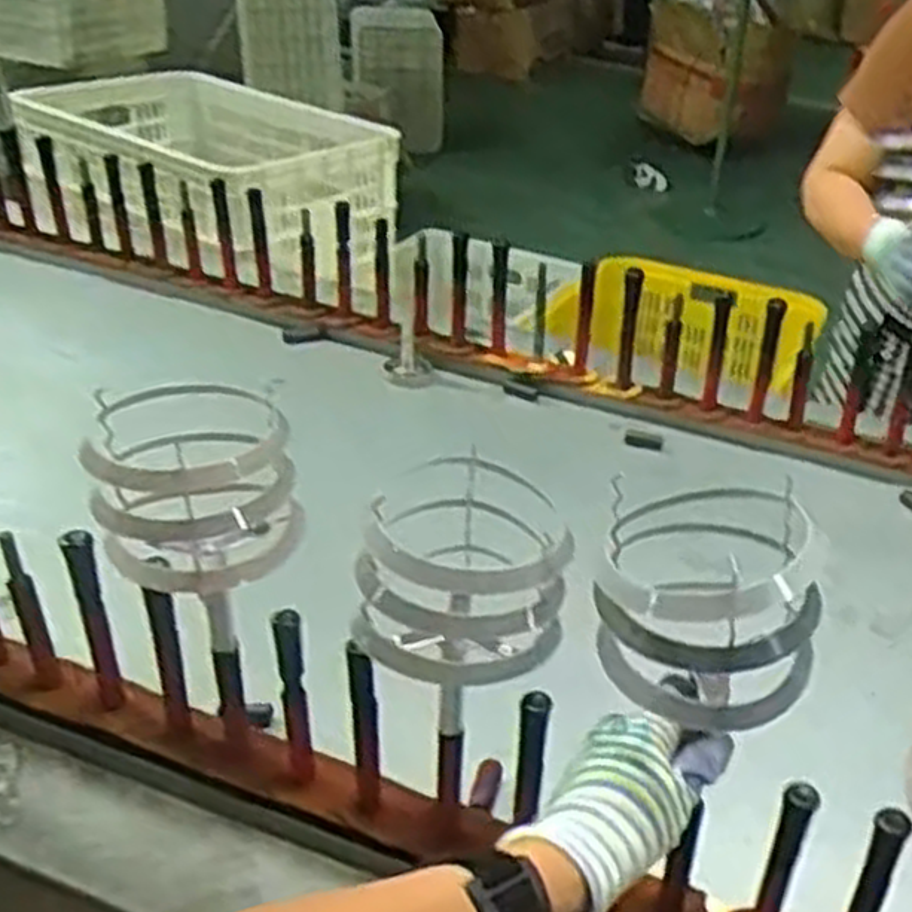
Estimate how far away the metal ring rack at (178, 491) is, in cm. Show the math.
Endpoints: (90, 508), (302, 508)
Actual size ≈ 12.5 cm
Size in pixels = 302 - 90 = 212 px
Focal length ≈ 1140 px
Depth = focal length × actual size / size in pixels = 1140 × 12.5 / 212 = 67.2 cm
